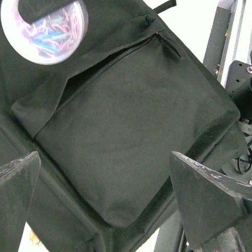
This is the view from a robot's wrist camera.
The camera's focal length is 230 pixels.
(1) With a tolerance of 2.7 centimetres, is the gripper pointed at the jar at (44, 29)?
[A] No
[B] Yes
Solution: A
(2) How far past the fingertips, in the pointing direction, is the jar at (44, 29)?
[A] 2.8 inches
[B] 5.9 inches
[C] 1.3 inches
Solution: A
